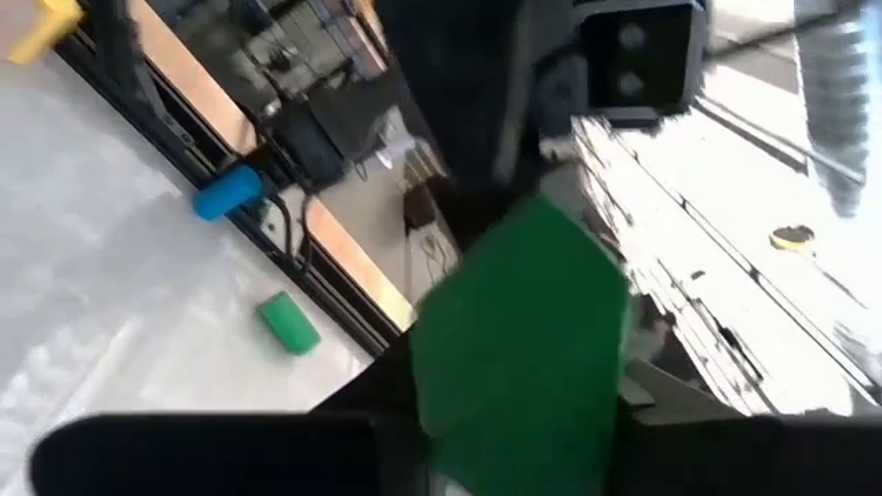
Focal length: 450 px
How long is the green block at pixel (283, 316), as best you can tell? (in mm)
64 millimeters
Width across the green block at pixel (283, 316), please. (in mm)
33 millimeters
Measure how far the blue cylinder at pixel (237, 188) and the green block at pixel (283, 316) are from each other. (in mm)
130 millimeters
